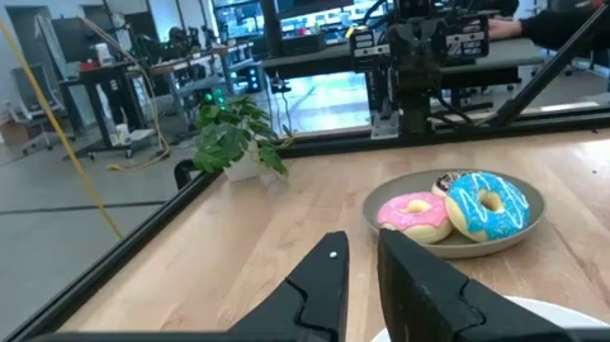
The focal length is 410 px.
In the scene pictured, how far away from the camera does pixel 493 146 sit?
2.192 feet

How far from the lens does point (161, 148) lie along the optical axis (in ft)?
12.938

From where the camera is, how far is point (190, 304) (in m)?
0.412

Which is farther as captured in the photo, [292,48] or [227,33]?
[227,33]

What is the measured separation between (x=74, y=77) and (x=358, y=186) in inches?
161.18

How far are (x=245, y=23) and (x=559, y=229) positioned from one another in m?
4.548

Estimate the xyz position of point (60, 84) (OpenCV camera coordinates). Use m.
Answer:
(-2.372, -0.844, 4.039)

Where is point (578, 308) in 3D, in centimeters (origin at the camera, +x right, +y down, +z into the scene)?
(21.1, 10.6, 30.6)

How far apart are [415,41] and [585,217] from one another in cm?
28.8

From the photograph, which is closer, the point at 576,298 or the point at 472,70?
the point at 576,298

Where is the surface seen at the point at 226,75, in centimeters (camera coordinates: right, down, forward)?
(-83.7, -102.6, 442.6)

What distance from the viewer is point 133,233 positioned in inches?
22.00

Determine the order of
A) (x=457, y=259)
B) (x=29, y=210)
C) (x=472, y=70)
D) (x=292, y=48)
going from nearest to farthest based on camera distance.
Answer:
(x=457, y=259)
(x=472, y=70)
(x=292, y=48)
(x=29, y=210)

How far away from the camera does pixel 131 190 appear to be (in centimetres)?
307.2

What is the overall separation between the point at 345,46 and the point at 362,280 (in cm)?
92.9

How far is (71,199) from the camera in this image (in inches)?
125.25

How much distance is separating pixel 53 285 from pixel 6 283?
319 millimetres

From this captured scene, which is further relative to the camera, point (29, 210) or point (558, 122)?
point (29, 210)

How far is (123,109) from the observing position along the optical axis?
13.083 ft

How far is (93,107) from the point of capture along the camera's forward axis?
12.736ft

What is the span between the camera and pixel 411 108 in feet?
2.384

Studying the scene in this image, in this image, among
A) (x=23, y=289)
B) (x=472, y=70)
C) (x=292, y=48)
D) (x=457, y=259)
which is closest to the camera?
(x=457, y=259)

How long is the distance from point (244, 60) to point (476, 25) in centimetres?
417.4
